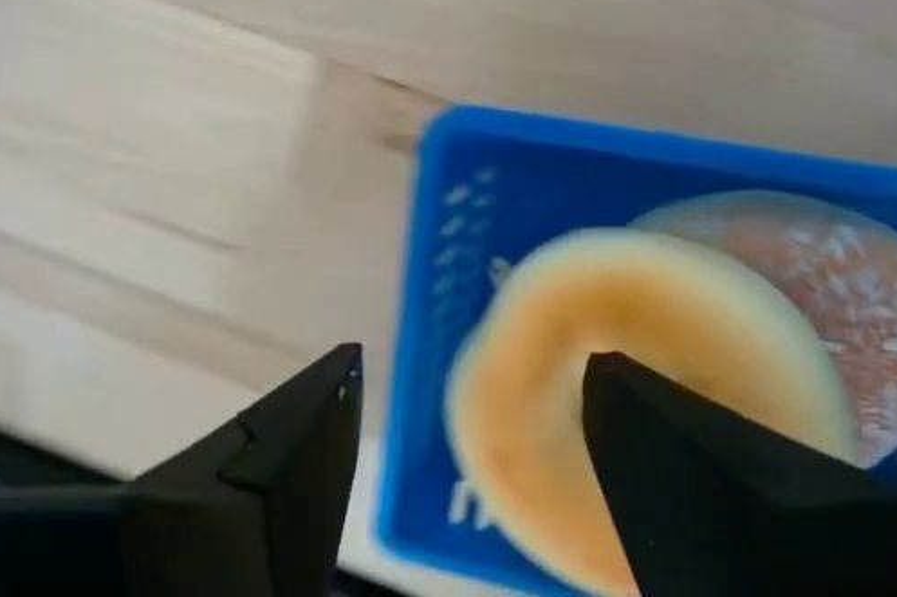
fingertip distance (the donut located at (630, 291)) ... 3 cm
